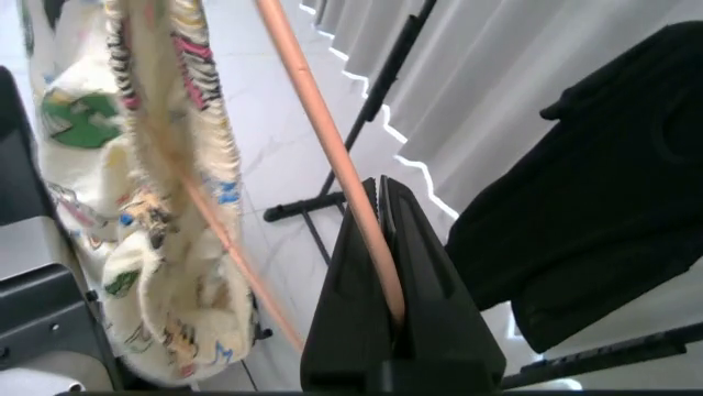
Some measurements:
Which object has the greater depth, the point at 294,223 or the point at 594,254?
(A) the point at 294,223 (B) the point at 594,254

(A)

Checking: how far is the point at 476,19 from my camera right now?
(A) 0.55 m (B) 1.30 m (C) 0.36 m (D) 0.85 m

(B)

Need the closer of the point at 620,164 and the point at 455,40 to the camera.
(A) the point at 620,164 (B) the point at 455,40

(A)

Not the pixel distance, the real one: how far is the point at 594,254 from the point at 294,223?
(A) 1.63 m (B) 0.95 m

(B)

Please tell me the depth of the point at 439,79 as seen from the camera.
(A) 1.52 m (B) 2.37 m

(A)

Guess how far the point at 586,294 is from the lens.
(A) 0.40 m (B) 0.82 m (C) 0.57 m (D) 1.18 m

(A)

